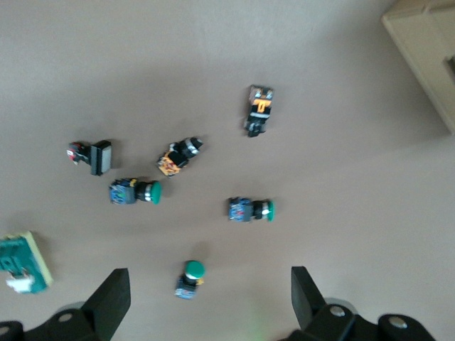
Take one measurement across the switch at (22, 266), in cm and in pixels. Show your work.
True size ≈ 12.2 cm
Endpoints: (8, 235), (35, 293)
Size in pixels = sqrt((35 - 8)^2 + (293 - 235)^2) = 64 px
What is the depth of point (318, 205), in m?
0.51
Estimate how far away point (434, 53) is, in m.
0.35
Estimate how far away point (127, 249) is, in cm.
52.9
